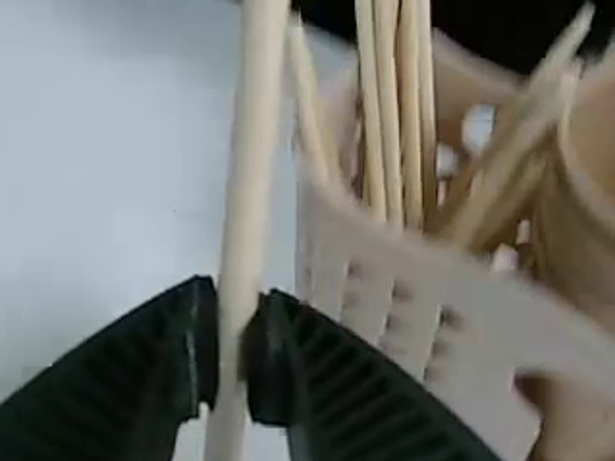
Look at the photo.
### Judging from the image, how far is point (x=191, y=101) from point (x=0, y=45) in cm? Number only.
12.6

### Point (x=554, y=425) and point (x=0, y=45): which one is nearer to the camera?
point (x=554, y=425)

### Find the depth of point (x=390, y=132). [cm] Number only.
26.8

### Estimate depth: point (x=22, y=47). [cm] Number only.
50.2

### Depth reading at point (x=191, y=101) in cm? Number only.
47.6

